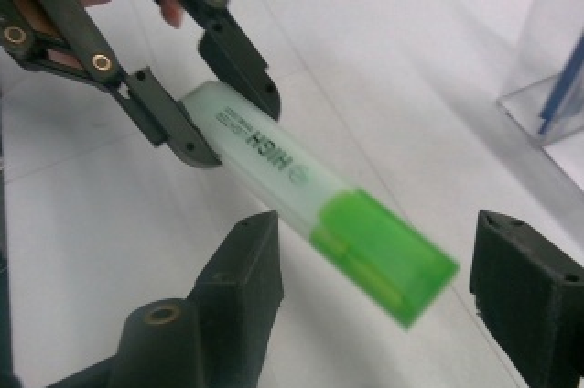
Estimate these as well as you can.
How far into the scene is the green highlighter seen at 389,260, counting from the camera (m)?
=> 0.115 metres
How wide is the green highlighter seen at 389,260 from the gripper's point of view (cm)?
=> 2.1 centimetres
